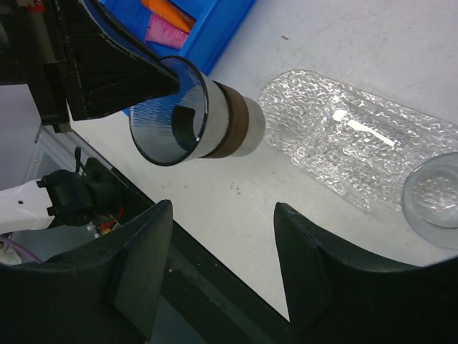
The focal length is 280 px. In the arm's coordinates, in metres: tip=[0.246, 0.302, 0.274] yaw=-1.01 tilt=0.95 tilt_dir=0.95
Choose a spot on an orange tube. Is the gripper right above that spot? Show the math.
Orange tube: at (166, 10)
Going straight down, the gripper lands at: (316, 181)
Error right in the picture ≈ -0.227 m
Error up in the picture ≈ 0.270 m
Picture right, in the arm's axes = (cos(yaw), sin(yaw)) = (cos(-1.01), sin(-1.01)) = (0.532, -0.847)
Picture up, in the arm's axes = (-sin(yaw), cos(yaw)) = (0.847, 0.532)
Move = error right × picture right + error up × picture up = -0.227 × (0.532, -0.847) + 0.270 × (0.847, 0.532) = (0.108, 0.336) m
New position = tip + move = (0.246, 0.302) + (0.108, 0.336) = (0.354, 0.638) m
Length of the move = √(0.108² + 0.336²) = 0.353 m
Lined up (within 0.02 m)? 0.353 ≥ 0.02, so no
